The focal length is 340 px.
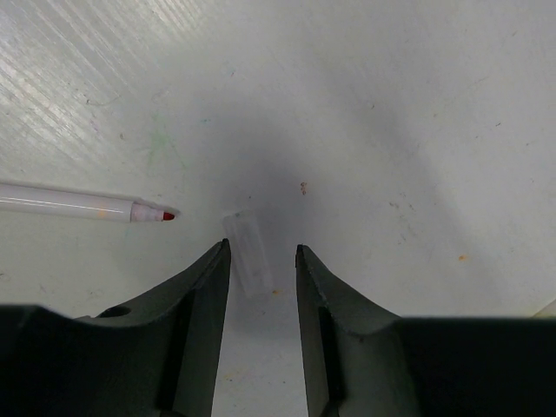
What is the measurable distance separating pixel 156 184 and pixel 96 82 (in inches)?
1.67

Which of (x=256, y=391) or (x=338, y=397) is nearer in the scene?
(x=338, y=397)

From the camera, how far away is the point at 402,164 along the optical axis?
0.161m

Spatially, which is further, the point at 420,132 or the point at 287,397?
the point at 287,397

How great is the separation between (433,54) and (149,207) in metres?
0.136

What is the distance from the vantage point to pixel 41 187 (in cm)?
12.9

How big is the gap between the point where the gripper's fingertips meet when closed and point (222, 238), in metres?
0.020

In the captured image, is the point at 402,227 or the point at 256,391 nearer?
the point at 402,227

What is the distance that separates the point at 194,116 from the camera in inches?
5.21

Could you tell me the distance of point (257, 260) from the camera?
0.163m

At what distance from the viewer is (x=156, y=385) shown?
61mm

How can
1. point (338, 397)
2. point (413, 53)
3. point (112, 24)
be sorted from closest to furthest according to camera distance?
point (338, 397) < point (112, 24) < point (413, 53)

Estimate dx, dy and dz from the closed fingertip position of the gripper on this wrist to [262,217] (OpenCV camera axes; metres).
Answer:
(0.000, -0.015, 0.006)

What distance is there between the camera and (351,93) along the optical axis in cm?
14.3

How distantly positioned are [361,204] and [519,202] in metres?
0.097

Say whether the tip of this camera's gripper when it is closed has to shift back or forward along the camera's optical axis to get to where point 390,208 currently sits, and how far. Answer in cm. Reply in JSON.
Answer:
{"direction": "forward", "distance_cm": 2.0}

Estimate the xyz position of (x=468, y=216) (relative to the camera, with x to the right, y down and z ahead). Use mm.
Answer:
(104, 3, 182)

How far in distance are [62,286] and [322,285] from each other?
4.62 inches

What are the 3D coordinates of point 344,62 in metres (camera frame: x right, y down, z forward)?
(0.028, -0.060, 0.138)

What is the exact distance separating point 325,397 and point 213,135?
0.336 feet

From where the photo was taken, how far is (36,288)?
0.472 feet

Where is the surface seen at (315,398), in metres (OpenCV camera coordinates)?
(0.008, 0.039, 0.071)

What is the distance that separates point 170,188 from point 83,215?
0.115 ft

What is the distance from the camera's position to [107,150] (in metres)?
0.130

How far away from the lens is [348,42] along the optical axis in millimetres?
135

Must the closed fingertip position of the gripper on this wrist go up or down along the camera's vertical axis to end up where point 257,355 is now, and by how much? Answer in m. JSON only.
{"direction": "down", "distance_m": 0.062}

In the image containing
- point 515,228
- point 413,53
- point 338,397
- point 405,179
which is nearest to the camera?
point 338,397
